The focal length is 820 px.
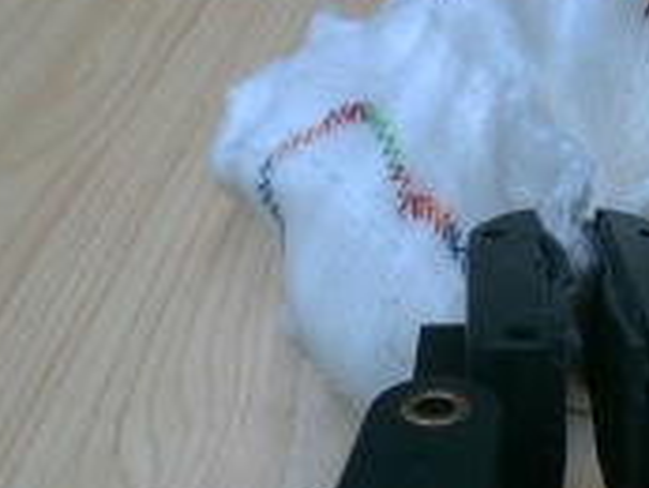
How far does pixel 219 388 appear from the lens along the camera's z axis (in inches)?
7.24

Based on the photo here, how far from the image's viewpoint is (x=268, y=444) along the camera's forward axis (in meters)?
0.17

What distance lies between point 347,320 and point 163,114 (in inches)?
4.76

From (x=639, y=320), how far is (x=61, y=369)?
0.15 m

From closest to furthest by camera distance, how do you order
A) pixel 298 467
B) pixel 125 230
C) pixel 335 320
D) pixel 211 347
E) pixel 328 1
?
pixel 335 320 → pixel 298 467 → pixel 211 347 → pixel 125 230 → pixel 328 1

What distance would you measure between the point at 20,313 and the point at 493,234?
143 millimetres

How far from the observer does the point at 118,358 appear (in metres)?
0.20

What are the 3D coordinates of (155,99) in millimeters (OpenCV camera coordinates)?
(-43, -38, 238)

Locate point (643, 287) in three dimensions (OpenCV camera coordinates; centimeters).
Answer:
(3.6, 0.5, 8.7)

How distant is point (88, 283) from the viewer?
0.21 meters

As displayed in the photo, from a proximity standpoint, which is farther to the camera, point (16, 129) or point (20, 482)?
point (16, 129)

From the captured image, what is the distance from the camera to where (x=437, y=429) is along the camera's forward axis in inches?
2.87

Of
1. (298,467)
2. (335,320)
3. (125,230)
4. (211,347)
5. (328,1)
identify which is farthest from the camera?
(328,1)

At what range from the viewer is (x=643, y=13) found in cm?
12.8

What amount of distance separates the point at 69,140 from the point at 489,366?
0.597ft

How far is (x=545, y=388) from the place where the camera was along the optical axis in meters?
0.08

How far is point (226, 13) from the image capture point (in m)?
0.25

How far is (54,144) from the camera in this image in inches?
9.45

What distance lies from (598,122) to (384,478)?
82 mm

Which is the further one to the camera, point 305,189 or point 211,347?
point 211,347

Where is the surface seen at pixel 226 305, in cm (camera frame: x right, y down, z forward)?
(-2.1, 1.4, 19.5)

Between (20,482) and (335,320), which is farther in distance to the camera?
(20,482)

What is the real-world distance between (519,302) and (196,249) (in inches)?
5.06
